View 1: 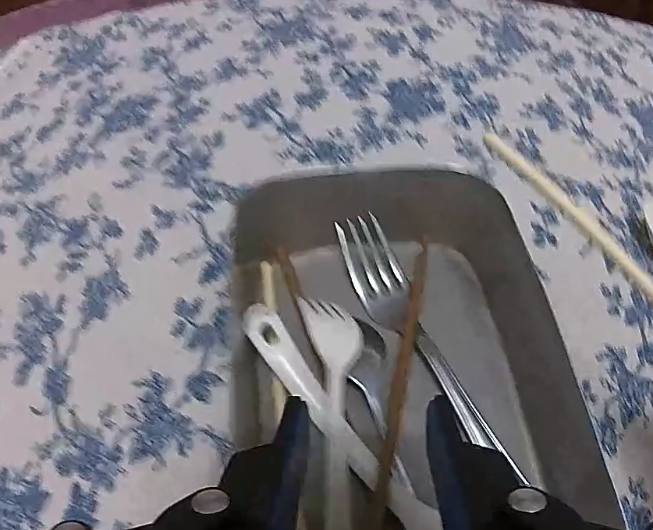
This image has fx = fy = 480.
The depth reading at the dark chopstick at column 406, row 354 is 8.4 inches.
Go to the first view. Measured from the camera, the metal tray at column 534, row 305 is 7.2 inches away.
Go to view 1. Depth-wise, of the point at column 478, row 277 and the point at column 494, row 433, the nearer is the point at column 494, row 433.
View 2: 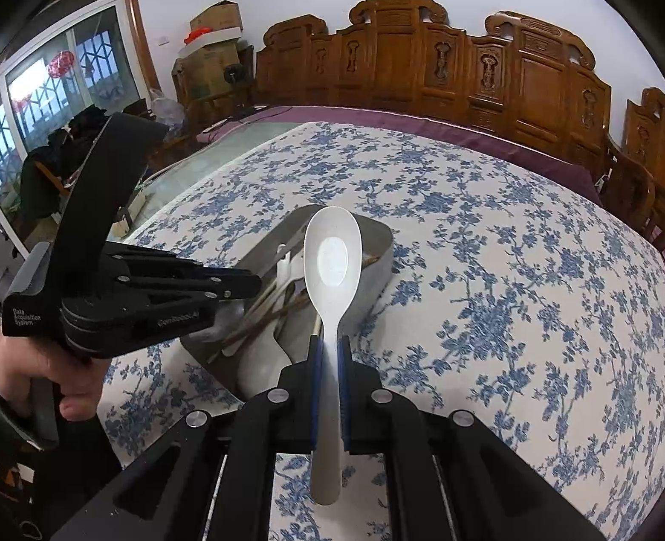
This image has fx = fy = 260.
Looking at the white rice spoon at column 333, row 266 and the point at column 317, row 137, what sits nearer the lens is the white rice spoon at column 333, row 266.
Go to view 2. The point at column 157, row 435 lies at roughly 7.0 inches from the camera.
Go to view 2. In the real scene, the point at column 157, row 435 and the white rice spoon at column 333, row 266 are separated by 9.6 inches, point to point.
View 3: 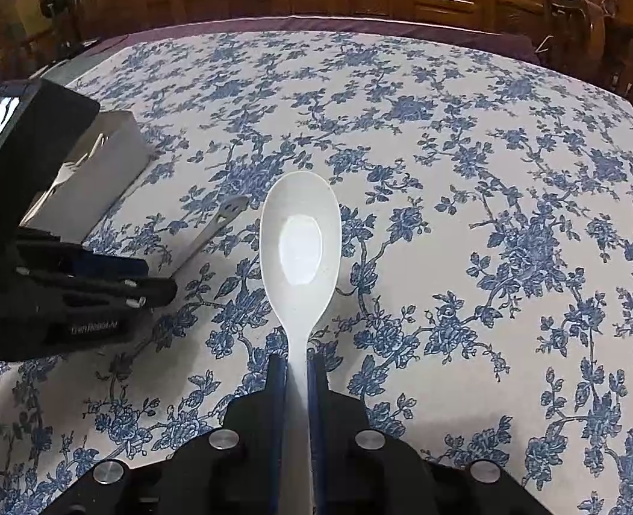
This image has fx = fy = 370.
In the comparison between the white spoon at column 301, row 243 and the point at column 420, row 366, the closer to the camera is the white spoon at column 301, row 243.
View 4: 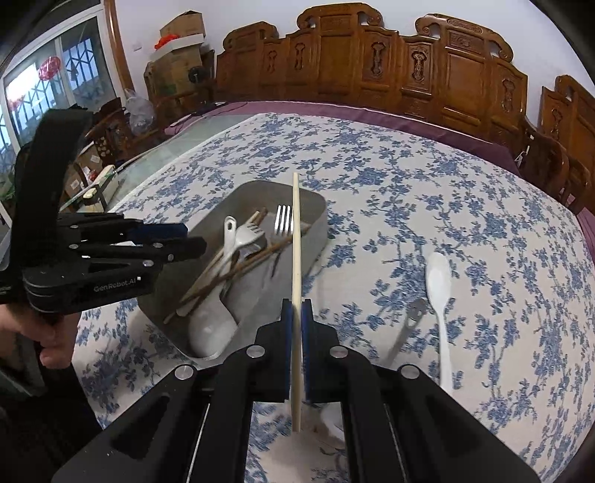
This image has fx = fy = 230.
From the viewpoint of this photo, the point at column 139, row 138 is 49.6 inches away.
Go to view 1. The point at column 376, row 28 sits 17.5 inches from the camera.
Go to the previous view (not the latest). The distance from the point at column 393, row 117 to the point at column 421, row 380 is 10.6 inches.
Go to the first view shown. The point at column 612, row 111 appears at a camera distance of 14.2 inches.
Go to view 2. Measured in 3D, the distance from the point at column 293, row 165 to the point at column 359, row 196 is 7.6 inches.
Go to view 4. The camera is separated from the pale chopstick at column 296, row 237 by 5.9 inches.
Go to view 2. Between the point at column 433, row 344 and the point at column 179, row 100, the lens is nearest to the point at column 433, row 344.
